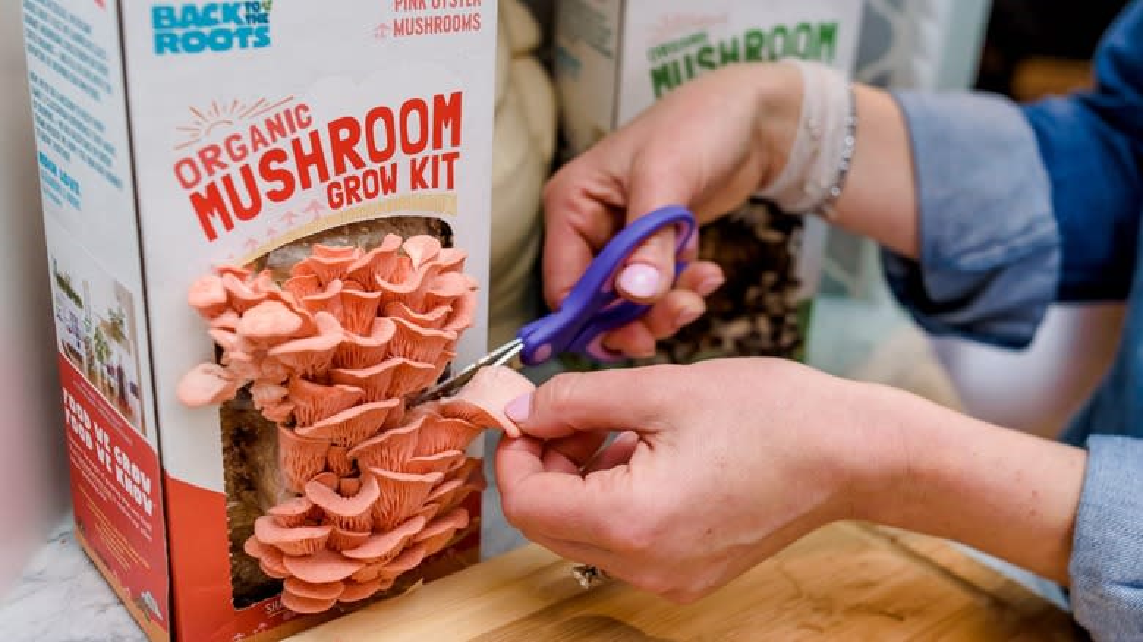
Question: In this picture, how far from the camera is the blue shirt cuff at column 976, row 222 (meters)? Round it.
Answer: Around 0.83 m.

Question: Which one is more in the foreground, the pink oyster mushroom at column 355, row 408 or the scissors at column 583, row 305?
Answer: The pink oyster mushroom is nearer the lens.

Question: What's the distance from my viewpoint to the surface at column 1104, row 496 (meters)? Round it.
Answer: It's 0.64 m away.

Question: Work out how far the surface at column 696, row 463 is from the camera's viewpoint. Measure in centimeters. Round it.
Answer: Roughly 60 cm from the viewpoint.

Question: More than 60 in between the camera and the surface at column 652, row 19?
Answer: No

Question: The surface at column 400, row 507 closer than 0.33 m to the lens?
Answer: No

